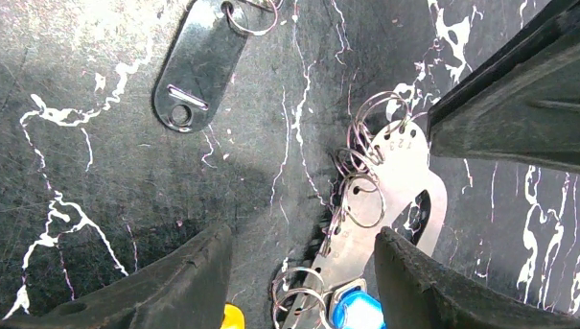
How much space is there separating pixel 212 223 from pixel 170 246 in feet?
0.057

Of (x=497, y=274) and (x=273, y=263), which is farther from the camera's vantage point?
(x=497, y=274)

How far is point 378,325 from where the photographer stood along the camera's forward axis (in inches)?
8.11

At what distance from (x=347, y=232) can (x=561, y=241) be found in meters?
0.241

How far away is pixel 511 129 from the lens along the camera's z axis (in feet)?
0.454

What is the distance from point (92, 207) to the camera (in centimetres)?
13.4

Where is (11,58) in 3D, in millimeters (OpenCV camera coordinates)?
(-76, -29, 117)

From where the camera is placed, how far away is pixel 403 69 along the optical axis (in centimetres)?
19.7

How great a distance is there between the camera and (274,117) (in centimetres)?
16.4

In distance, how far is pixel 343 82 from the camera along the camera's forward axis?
17.9cm

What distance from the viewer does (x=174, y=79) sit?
0.455 ft

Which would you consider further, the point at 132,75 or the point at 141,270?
the point at 132,75

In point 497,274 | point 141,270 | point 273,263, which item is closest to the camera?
point 141,270

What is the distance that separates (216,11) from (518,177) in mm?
230

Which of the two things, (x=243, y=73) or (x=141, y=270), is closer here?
(x=141, y=270)

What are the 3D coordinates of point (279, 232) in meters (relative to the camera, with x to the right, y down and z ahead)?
(-0.004, 0.029, 0.175)

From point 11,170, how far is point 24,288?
0.037m

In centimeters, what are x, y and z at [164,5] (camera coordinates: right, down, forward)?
(-4.0, -5.1, 13.6)

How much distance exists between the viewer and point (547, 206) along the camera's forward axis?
0.304 m

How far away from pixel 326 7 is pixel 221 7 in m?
0.047

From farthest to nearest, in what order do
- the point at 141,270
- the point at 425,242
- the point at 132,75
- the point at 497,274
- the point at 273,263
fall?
the point at 497,274 > the point at 425,242 > the point at 273,263 > the point at 132,75 > the point at 141,270

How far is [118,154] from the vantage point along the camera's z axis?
0.446 feet
